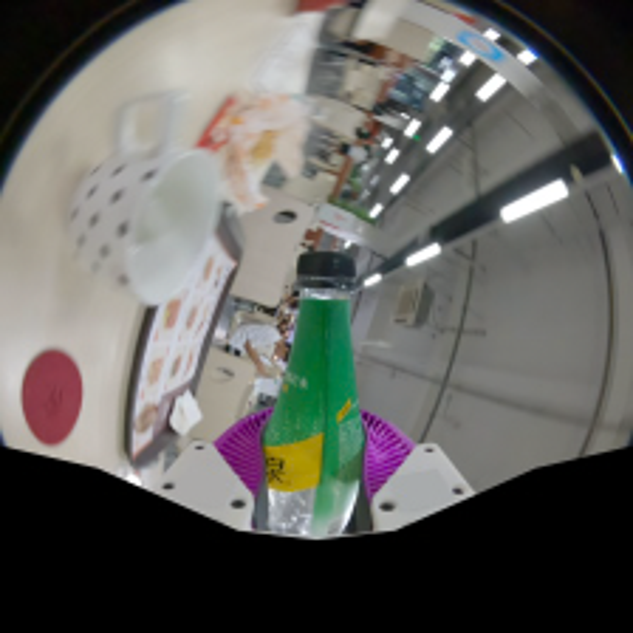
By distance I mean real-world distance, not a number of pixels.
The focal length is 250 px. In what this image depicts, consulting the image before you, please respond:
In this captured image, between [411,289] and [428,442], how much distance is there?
105.72 inches

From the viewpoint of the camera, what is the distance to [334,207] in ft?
21.122

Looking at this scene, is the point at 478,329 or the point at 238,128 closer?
the point at 238,128

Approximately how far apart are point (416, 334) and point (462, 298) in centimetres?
126.8

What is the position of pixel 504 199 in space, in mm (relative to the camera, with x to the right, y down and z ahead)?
(2680, -1666, 2443)

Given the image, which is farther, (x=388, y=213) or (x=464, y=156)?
(x=388, y=213)

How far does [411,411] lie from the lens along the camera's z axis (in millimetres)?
3894

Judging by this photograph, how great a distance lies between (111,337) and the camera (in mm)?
170

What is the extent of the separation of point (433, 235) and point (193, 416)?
4738mm

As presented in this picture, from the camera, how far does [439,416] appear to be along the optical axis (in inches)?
130.36

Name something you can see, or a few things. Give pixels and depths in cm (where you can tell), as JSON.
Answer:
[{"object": "white table", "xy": [86, 298]}, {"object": "white cup", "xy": [154, 216], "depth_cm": 9.2}, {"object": "green plastic bottle", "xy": [317, 397]}]

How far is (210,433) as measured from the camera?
66.2cm

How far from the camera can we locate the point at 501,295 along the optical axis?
289.9 centimetres

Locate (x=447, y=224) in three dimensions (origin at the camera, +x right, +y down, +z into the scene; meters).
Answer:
(2.315, -1.613, 3.753)

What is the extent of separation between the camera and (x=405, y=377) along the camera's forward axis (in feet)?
14.737

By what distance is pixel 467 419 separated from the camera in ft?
9.069

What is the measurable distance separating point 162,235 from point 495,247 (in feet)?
14.454
